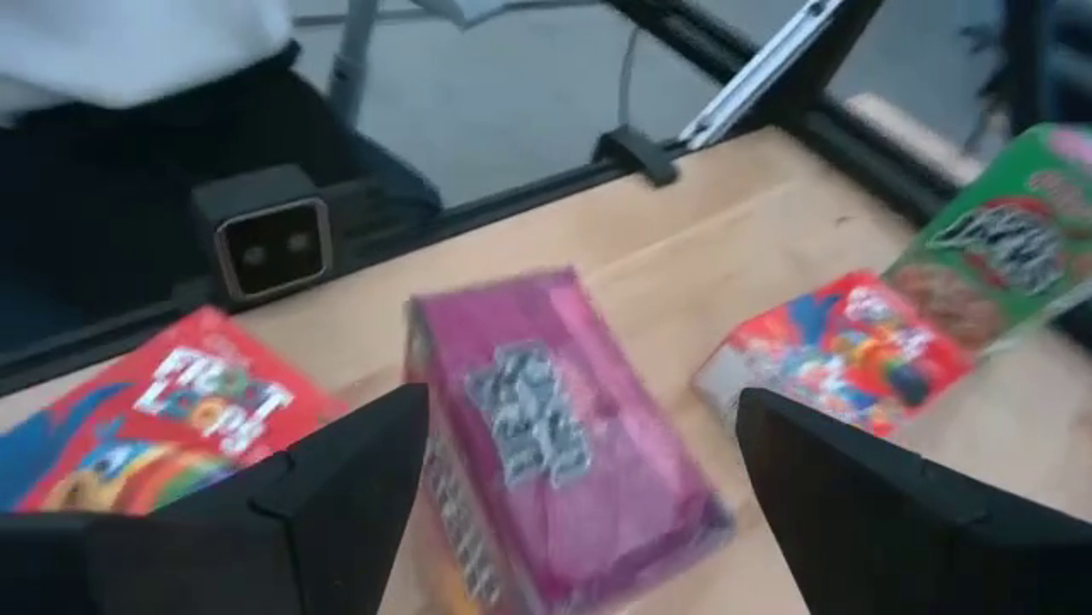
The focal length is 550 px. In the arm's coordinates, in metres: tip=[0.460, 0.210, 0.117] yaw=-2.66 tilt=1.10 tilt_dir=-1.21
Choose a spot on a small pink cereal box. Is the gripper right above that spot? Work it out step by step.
Small pink cereal box: at (555, 453)
Where the gripper would land: (592, 408)
Offset right in the image: about -0.007 m
Offset up in the image: about -0.010 m
Image right, in the arm's axes = (cos(yaw), sin(yaw)) = (cos(-2.66), sin(-2.66)) = (-0.886, -0.463)
Image up, in the arm's axes = (-sin(yaw), cos(yaw)) = (0.463, -0.886)
Move = offset right * image right + offset up * image up = -0.007 * (-0.886, -0.463) + (-0.010) * (0.463, -0.886) = (0.002, 0.012) m
Goal = tip + move = (0.460, 0.210) + (0.002, 0.012) = (0.462, 0.222) m
Distance to move = sqrt(0.002^2 + 0.012^2) = 0.012 m
Lined up (within 0.02 m)? 0.012 < 0.02, so yes
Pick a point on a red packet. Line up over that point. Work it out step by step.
Red packet: at (162, 410)
Where the gripper would land: (592, 408)
Offset right in the image: about -0.111 m
Offset up in the image: about 0.031 m
Image right, in the arm's axes = (cos(yaw), sin(yaw)) = (cos(-2.66), sin(-2.66)) = (-0.886, -0.463)
Image up, in the arm's axes = (-sin(yaw), cos(yaw)) = (0.463, -0.886)
Move = offset right * image right + offset up * image up = -0.111 * (-0.886, -0.463) + 0.031 * (0.463, -0.886) = (0.113, 0.024) m
Goal = tip + move = (0.460, 0.210) + (0.113, 0.024) = (0.573, 0.234) m
Distance to move = sqrt(0.113^2 + 0.024^2) = 0.116 m
Lined up already (within 0.02 m)? 0.116 >= 0.02, so no
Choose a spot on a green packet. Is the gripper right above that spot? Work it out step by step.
Green packet: at (1007, 231)
Where the gripper would land: (592, 408)
Offset right in the image: about 0.256 m
Offset up in the image: about 0.171 m
Image right, in the arm's axes = (cos(yaw), sin(yaw)) = (cos(-2.66), sin(-2.66)) = (-0.886, -0.463)
Image up, in the arm's axes = (-sin(yaw), cos(yaw)) = (0.463, -0.886)
Move = offset right * image right + offset up * image up = 0.256 * (-0.886, -0.463) + 0.171 * (0.463, -0.886) = (-0.148, -0.270) m
Goal = tip + move = (0.460, 0.210) + (-0.148, -0.270) = (0.312, -0.060) m
Distance to move = sqrt((-0.148)^2 + (-0.270)^2) = 0.308 m
Lined up (within 0.02 m)? 0.308 >= 0.02, so no
